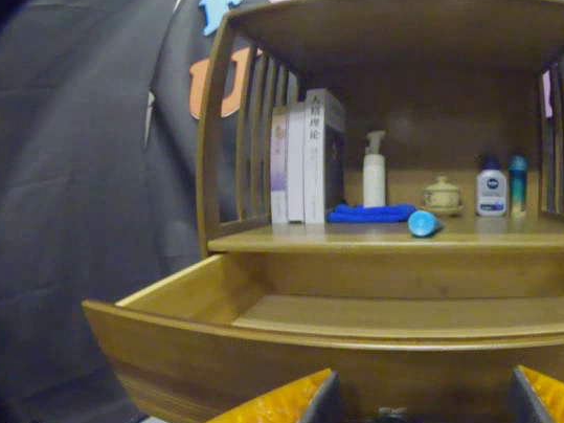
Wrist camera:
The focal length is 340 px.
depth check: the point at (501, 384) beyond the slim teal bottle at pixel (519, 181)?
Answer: No.
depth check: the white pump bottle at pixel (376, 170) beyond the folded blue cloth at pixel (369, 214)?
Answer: Yes.
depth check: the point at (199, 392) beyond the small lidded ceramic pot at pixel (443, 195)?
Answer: No.
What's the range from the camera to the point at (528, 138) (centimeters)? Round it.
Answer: The depth is 55 centimeters.
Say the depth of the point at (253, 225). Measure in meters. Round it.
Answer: Maybe 0.56 meters.
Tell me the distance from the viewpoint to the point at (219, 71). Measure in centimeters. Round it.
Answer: Roughly 43 centimeters from the viewpoint.
